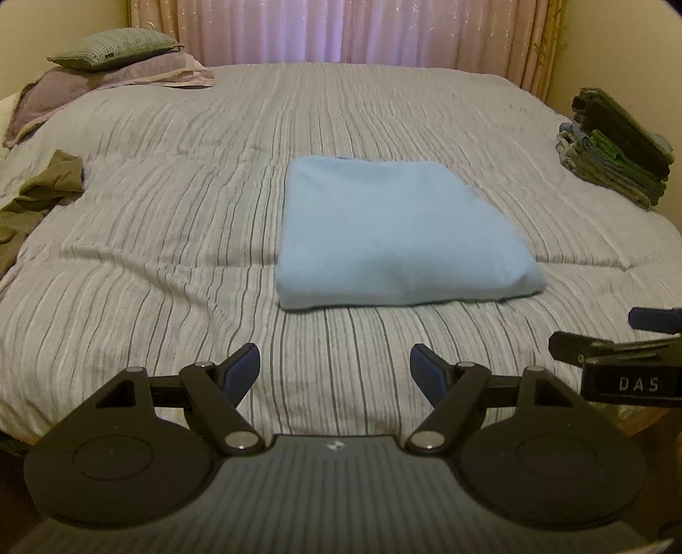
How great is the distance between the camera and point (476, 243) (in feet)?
0.922

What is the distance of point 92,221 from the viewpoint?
0.341 metres

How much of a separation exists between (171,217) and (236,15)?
1.707m

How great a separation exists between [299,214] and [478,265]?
0.173m

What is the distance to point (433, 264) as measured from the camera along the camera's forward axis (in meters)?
0.257

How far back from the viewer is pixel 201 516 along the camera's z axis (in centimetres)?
3.8

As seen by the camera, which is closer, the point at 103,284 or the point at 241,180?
the point at 103,284

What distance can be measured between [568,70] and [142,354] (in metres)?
2.429

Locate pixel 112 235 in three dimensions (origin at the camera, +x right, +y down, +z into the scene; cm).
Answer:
(-27.7, -4.3, 32.3)

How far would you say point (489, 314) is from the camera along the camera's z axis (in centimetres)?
24.2

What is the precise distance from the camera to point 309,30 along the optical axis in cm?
141.7

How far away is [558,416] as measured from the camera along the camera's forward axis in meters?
0.057

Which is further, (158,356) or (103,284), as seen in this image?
(103,284)

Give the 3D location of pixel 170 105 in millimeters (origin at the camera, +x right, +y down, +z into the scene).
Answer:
(-375, -374, 581)

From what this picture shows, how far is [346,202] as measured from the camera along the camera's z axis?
31.5 centimetres

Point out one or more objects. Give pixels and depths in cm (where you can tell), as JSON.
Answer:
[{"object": "unfolded olive garment", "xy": [39, 200]}, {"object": "blue garment", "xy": [397, 239], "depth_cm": 27.2}, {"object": "bed", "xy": [171, 239], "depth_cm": 33.0}]

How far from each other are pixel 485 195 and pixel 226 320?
39.2cm

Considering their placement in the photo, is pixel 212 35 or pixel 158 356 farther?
pixel 212 35
